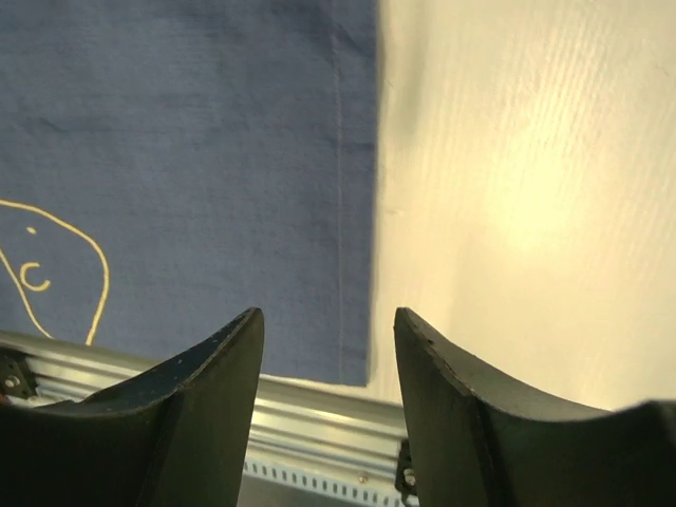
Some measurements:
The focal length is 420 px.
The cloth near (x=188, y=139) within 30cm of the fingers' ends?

Yes.

